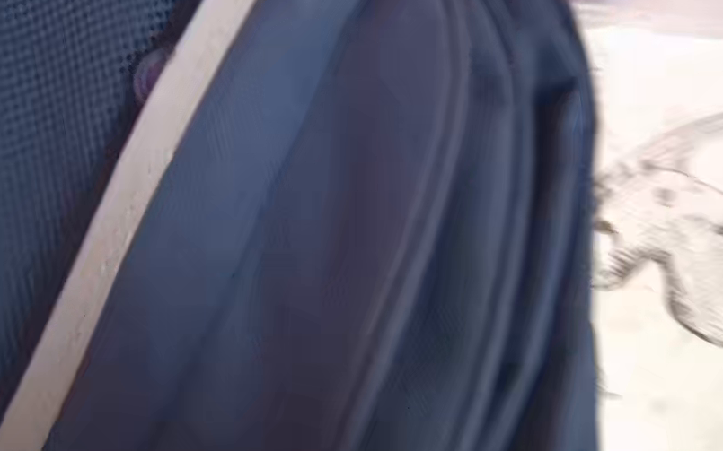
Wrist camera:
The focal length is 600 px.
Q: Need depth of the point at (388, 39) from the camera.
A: ~4.7 inches
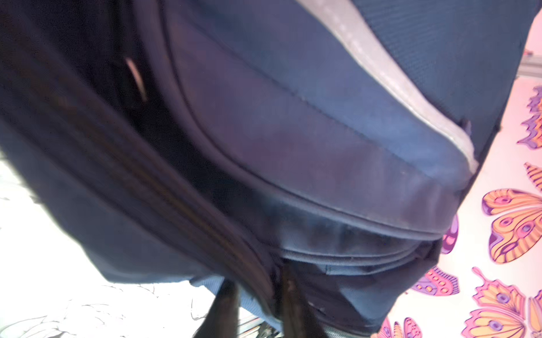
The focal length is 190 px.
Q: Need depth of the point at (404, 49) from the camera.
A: ~3.0 inches
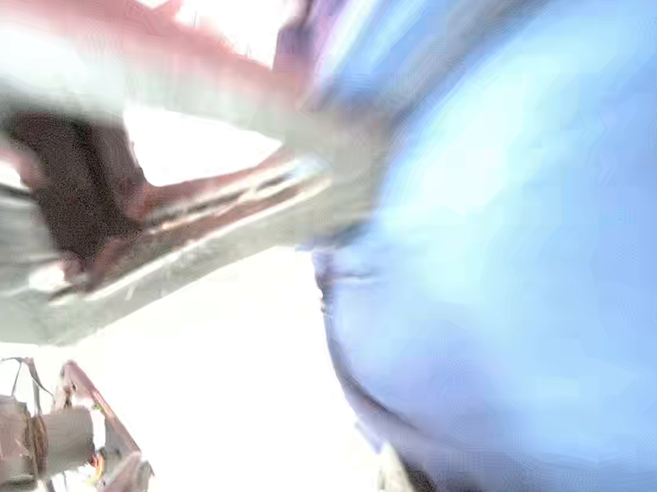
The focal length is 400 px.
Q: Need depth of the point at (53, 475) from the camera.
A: ~13.5 inches
